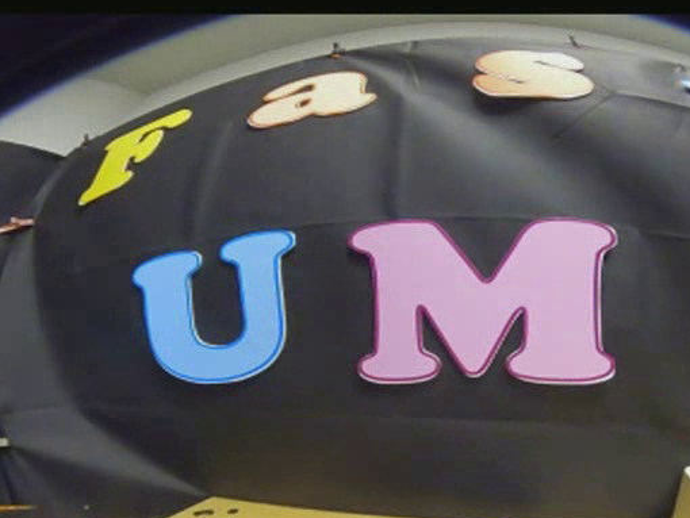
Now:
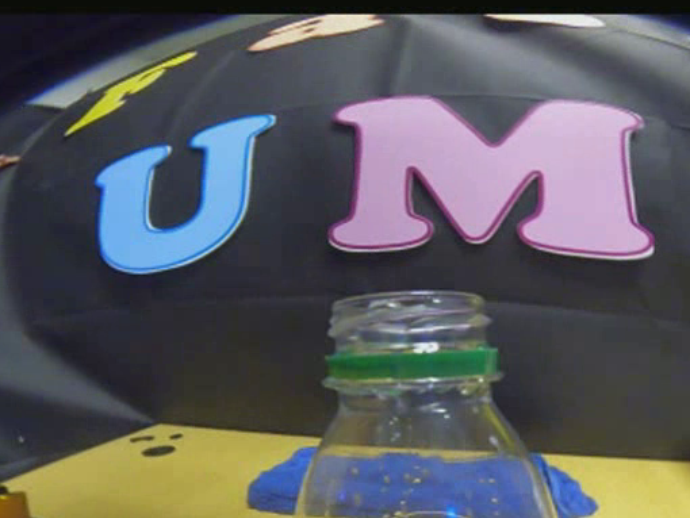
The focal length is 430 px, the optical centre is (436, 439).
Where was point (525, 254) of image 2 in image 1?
[512, 383]
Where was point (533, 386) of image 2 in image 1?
[519, 477]
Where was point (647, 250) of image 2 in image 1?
[609, 374]
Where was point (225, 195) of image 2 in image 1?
[264, 319]
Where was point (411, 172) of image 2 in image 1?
[420, 310]
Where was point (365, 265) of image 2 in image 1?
[389, 393]
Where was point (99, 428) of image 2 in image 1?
[158, 499]
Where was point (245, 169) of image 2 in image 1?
[278, 294]
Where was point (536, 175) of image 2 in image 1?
[521, 311]
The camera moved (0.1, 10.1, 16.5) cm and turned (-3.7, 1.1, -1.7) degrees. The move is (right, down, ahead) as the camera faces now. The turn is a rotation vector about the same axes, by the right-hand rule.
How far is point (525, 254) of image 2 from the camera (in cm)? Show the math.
Match in image 1: (512, 383)
Lens distortion: too large to triangulate
Depth by eye ≈ 43.2 cm
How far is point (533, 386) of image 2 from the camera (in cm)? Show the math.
Match in image 1: (519, 477)
Lens distortion: too large to triangulate
Depth by eye ≈ 50.4 cm
